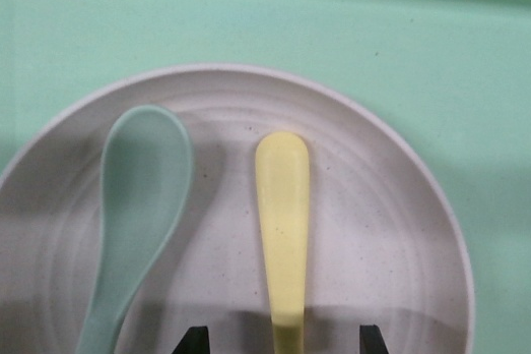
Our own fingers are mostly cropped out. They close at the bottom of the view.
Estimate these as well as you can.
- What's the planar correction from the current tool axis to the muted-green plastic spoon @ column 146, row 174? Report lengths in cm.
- 5.6 centimeters left, then 7.0 centimeters up.
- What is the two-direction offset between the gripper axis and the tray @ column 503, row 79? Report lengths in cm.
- 9.5 centimeters right, then 11.0 centimeters up.
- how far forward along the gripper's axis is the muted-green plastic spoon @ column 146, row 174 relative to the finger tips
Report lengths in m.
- Approximately 0.006 meters.
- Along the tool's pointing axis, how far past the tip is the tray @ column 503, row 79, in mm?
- Approximately 18 millimeters.
